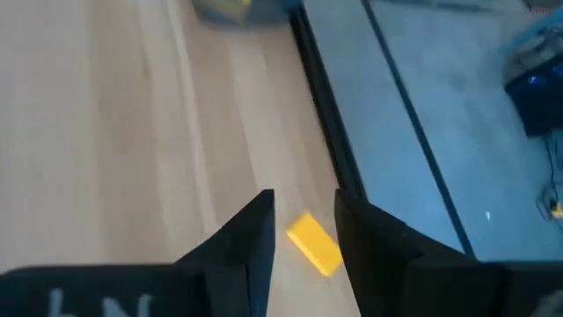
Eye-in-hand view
whats the distance to the yellow block near (308,233) from the gripper fingers
[m] Leave out the unit. 0.191
